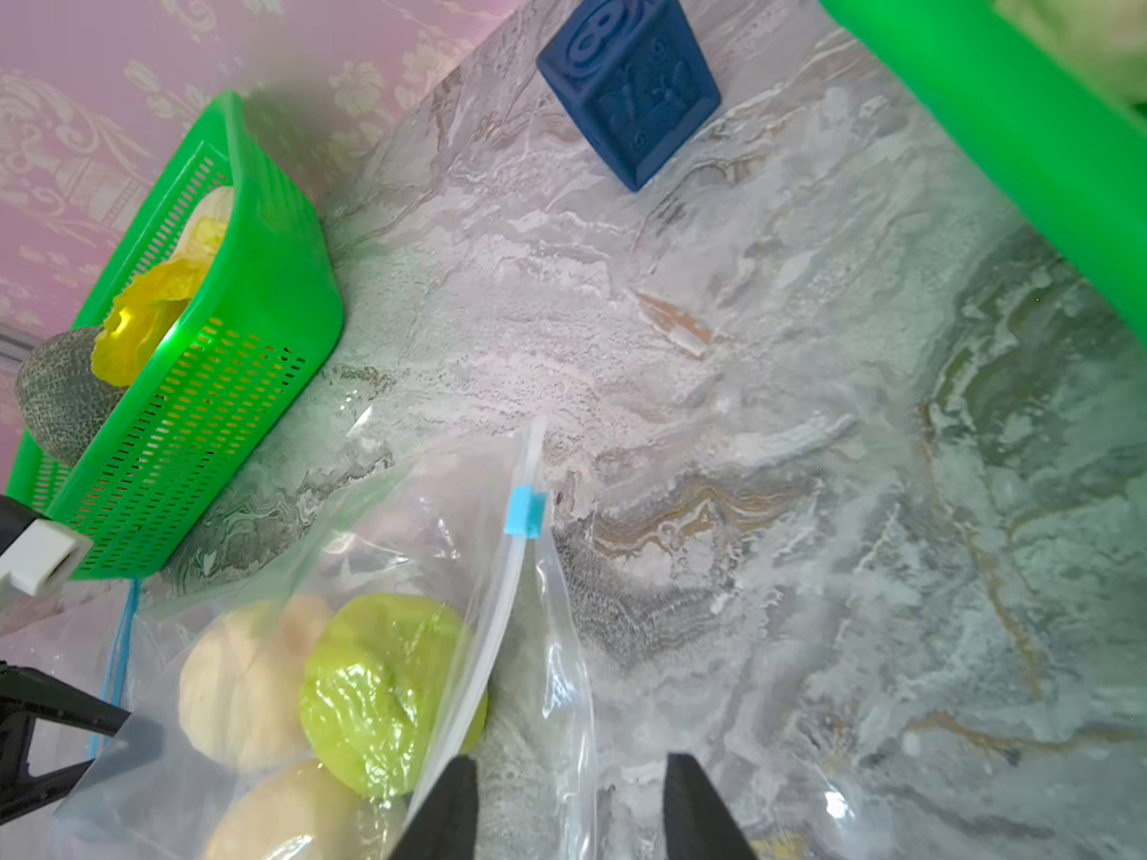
Robot gripper fingers open to 2.3 centimeters: is the green fruit at (378,667) too wide to fit between them? Return a boolean. true
Using the green basket at (253,336) as the baseline, is the green fruit at (378,667) closer to the camera or farther from it? closer
Using the green basket at (253,336) as the anchor, which vertical direction in the image is the green fruit at (378,667)? Answer up or down. down
Right or left? Which way must the green fruit at (378,667) be moved for it to appear horizontally centred in the photo? right
